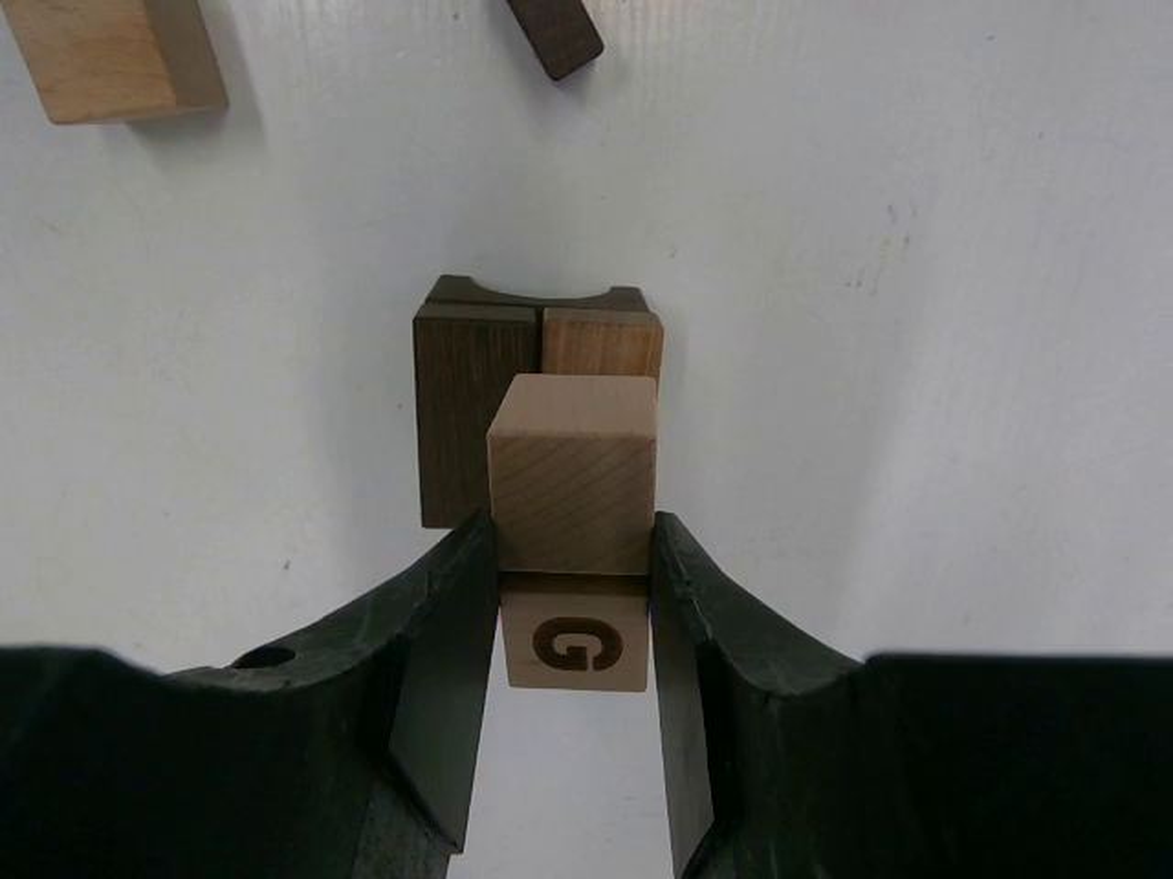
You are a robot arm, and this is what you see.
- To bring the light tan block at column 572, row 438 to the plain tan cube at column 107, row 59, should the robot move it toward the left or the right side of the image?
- Left
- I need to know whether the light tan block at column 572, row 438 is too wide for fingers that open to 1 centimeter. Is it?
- Yes
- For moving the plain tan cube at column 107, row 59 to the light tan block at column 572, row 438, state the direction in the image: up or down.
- Down
